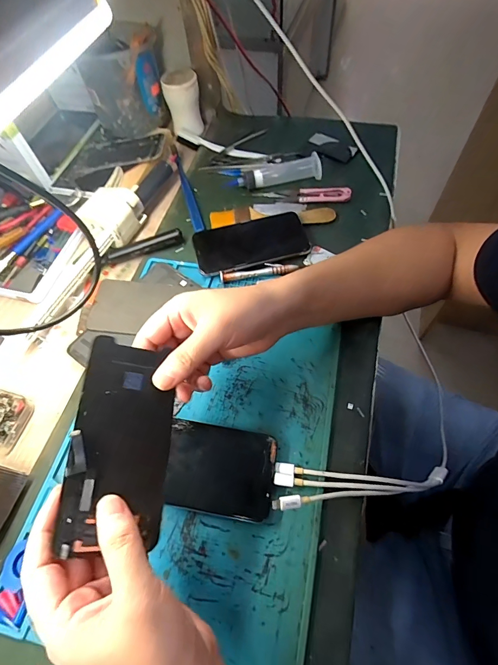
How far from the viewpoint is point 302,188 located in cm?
49.0

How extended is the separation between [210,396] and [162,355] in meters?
0.09

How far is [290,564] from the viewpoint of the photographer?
0.28 meters

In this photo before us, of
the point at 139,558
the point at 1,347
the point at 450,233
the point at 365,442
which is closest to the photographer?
the point at 139,558

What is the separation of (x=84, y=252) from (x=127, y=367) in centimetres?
25.9

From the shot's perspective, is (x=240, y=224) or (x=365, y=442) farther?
(x=240, y=224)

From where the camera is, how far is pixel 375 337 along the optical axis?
1.242ft

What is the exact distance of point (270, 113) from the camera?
1.937ft

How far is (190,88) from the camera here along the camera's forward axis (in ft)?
1.70

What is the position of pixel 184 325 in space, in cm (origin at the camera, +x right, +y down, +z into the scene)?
(-5.2, -0.6, 28.6)

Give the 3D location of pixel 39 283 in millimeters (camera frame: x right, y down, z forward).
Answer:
(-263, -61, 441)

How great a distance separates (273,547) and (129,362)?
19.1 centimetres

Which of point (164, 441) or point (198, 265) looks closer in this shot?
point (164, 441)

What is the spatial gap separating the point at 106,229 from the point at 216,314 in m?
0.26

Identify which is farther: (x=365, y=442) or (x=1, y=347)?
(x=1, y=347)

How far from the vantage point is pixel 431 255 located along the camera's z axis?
34.4cm

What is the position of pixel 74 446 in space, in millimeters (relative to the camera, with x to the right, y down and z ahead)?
(-115, 75, 230)

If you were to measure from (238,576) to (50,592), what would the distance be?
0.14 m

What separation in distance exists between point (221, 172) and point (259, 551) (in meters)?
0.49

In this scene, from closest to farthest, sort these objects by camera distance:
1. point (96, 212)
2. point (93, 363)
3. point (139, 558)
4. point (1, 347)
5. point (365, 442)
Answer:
point (139, 558) < point (93, 363) < point (365, 442) < point (1, 347) < point (96, 212)

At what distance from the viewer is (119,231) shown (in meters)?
0.44

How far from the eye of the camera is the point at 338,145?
0.54 metres

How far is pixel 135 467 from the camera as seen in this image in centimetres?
24.5
